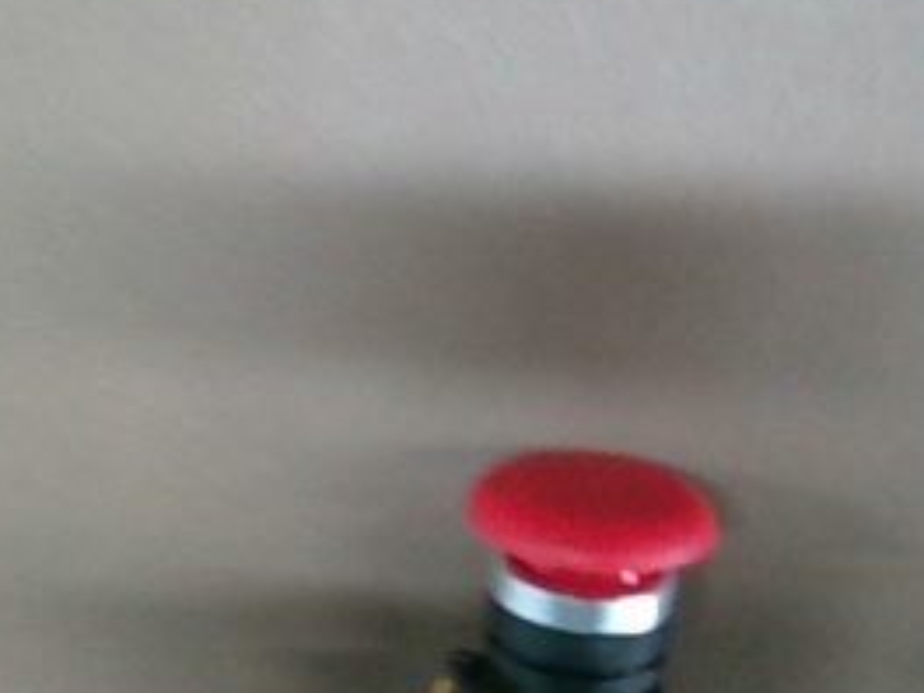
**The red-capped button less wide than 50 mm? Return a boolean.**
true

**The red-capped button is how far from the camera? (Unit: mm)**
201

